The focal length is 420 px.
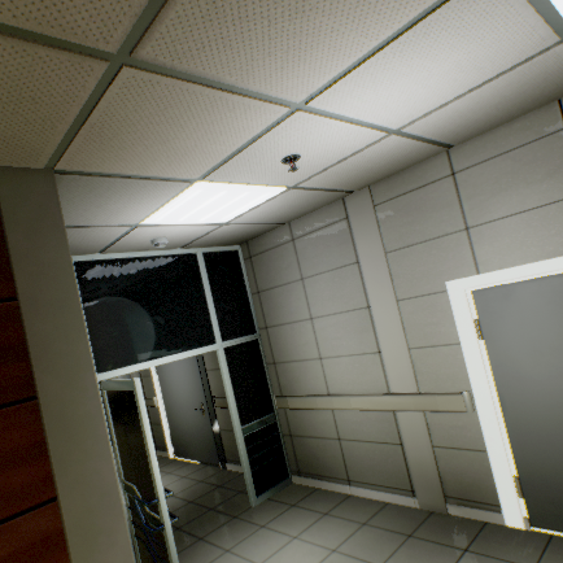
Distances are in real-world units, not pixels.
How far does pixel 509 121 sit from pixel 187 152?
251 centimetres

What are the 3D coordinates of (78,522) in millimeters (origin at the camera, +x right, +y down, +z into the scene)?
(-1005, 1190, 1931)

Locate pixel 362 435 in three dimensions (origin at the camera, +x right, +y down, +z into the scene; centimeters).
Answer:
(89, 173, 465)

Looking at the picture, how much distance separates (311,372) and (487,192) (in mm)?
2718

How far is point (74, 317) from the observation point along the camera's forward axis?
84.2 inches

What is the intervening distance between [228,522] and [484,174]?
448 centimetres

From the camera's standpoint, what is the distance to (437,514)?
13.3 feet

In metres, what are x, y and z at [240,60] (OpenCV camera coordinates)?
(-0.17, -0.91, 1.75)

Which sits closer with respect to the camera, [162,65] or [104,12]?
[104,12]

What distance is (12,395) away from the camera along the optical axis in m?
1.89

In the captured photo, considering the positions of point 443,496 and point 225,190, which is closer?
point 225,190

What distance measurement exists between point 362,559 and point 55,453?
2.90 m

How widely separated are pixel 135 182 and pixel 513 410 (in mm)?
3475

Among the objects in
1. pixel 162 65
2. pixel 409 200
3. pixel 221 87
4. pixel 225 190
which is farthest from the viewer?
pixel 409 200

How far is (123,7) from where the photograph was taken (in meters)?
1.32

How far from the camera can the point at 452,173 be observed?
3.74 m

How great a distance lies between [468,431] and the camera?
12.6ft

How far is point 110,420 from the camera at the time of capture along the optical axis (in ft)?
13.2

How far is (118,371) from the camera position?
418 centimetres

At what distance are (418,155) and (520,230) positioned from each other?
1.01 metres

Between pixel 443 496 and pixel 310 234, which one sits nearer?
pixel 443 496

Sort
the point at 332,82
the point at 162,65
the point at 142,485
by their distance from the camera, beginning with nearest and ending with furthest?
1. the point at 162,65
2. the point at 332,82
3. the point at 142,485

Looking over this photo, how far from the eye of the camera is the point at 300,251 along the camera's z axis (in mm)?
5006
